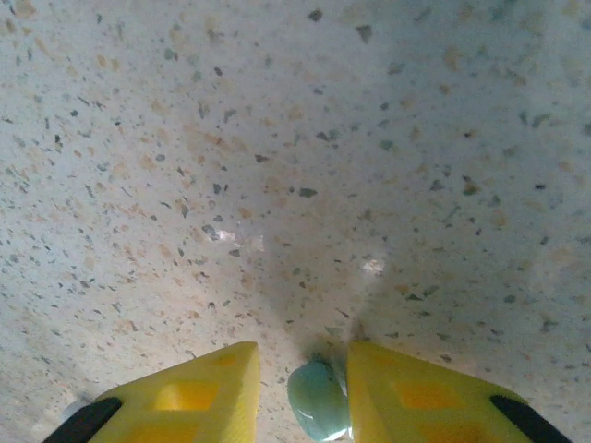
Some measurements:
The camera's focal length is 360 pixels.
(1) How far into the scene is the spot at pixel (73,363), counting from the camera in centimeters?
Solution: about 14.9 centimetres
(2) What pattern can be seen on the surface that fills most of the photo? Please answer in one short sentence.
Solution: The surface is covered with irregular grey, dark and tan flecks resembling terrazzo.
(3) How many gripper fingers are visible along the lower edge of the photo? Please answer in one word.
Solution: Two
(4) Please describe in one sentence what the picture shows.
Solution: The picture shows a yellow gripper with orange sections positioned around a small, smooth, pale green-blue object on a pale, speckled surface.
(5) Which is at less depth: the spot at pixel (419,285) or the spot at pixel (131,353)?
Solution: the spot at pixel (419,285)
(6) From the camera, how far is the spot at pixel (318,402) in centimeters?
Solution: about 9.2 centimetres
